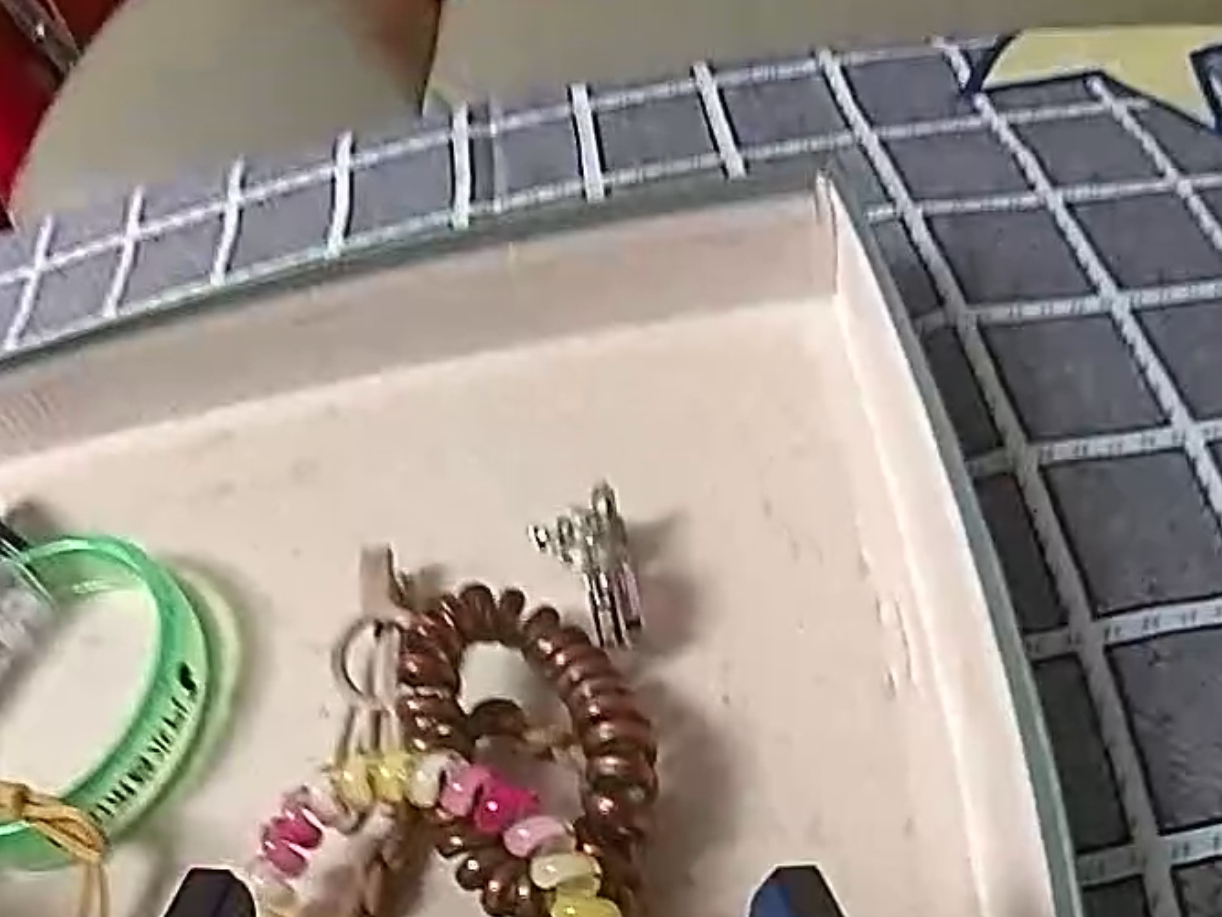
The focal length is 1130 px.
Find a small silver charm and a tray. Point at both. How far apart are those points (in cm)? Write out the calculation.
Small silver charm: at (593, 540), depth ≈ 20.4 cm
Tray: at (714, 357), depth ≈ 24.0 cm
Offset across the image ≈ 5.3 cm
Depth offset = 24.0 − 20.4 = 3.6 cm
Total distance = √(offset across the image² + depth offset²) = √(5.3² + 3.6²) = 6.4 cm
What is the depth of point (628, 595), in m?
0.200
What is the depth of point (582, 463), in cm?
23.1
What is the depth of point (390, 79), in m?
0.557
